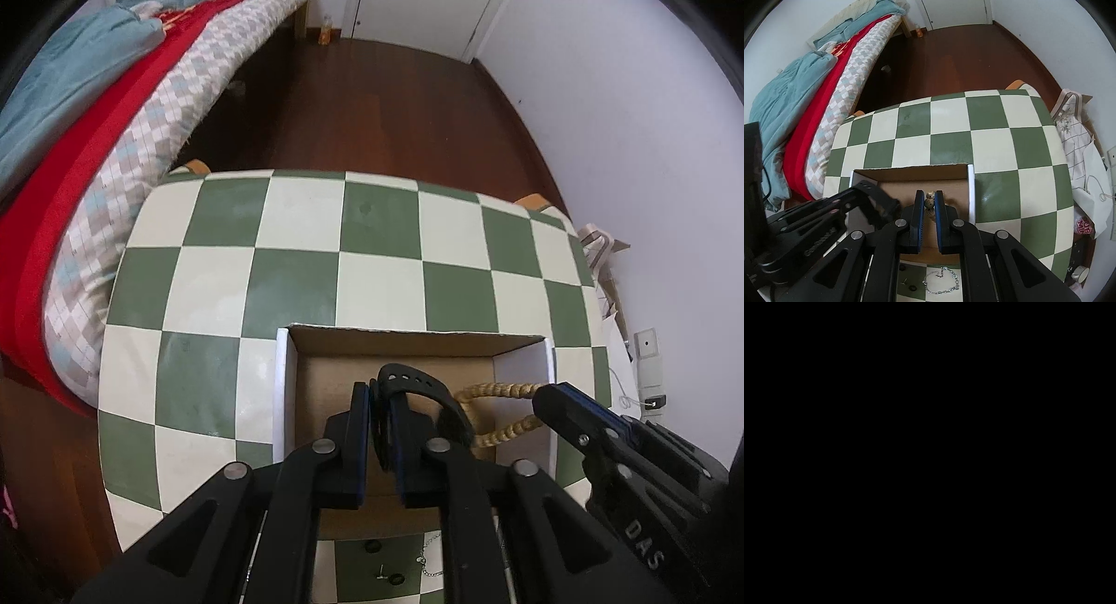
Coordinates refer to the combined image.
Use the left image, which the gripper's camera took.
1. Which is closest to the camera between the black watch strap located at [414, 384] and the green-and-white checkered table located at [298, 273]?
black watch strap
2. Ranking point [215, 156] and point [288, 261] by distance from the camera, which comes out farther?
point [215, 156]
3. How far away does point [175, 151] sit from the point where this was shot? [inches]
11.3
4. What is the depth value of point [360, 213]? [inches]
10.1
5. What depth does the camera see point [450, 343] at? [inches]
7.3
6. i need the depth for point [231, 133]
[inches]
31.0
